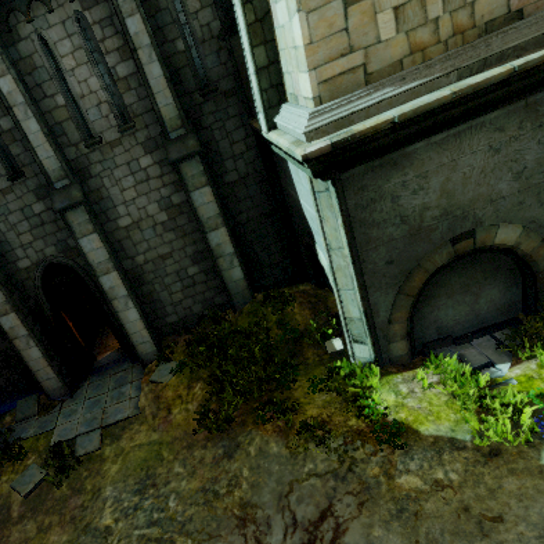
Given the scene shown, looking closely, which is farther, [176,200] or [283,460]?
[176,200]

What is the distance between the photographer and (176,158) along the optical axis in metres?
11.3

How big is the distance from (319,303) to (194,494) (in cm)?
596

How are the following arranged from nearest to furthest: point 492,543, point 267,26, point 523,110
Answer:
1. point 492,543
2. point 523,110
3. point 267,26

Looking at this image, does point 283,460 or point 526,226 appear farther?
point 526,226

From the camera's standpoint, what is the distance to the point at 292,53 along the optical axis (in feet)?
27.0

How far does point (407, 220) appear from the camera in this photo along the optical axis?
8.59 meters

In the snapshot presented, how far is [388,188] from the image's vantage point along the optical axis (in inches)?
326

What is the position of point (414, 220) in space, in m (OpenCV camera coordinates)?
(2.51, -0.85, 8.62)

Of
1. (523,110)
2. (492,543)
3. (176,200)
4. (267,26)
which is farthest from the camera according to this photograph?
(176,200)

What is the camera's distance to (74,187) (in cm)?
1129

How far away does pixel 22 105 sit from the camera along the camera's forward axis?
10514mm

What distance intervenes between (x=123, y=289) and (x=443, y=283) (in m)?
8.07

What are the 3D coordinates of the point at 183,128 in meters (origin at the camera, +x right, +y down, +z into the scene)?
(-2.28, -3.53, 11.54)

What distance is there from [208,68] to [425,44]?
5.59 m

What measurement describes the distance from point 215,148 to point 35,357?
7.95 metres

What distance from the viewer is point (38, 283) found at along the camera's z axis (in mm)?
12409

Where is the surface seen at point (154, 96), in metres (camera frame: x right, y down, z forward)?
(-2.90, -4.16, 11.13)

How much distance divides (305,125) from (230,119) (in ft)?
16.1

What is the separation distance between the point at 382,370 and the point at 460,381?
147cm

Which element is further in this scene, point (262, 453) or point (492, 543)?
point (262, 453)

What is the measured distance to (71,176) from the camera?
37.1ft

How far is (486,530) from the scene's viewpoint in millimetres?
6546
